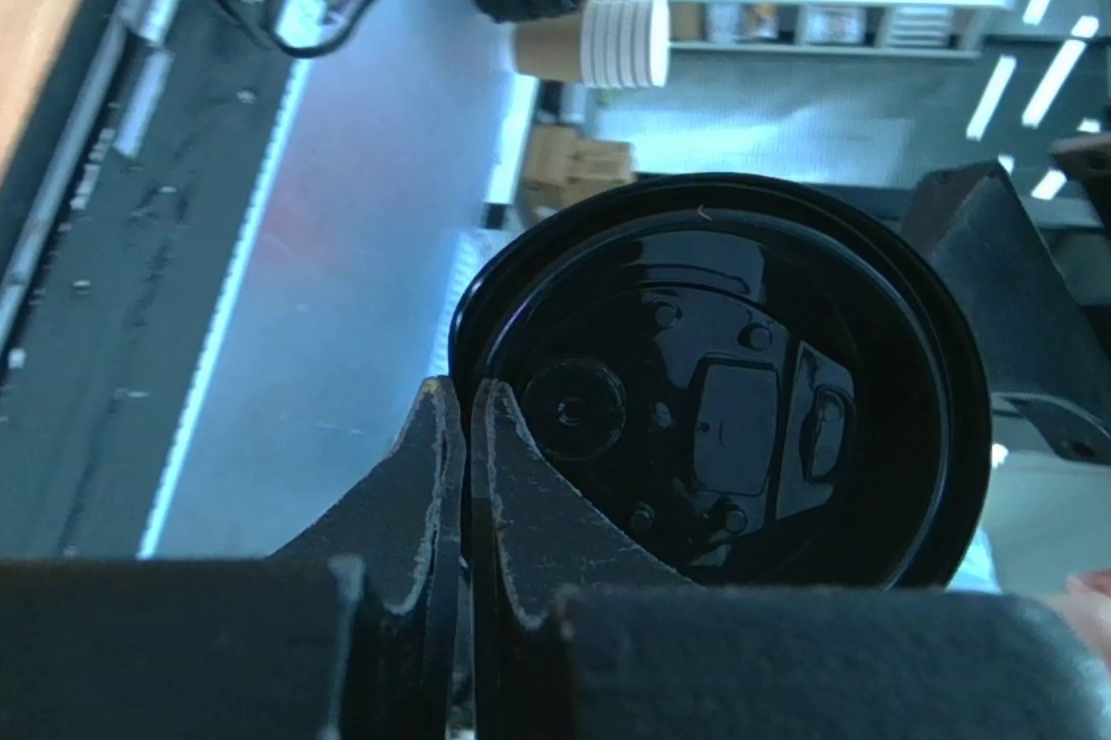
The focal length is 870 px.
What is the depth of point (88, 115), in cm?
38.2
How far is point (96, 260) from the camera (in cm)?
39.1
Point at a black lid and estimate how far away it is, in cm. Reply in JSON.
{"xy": [718, 327], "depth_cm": 15.7}
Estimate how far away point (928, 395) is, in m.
0.148
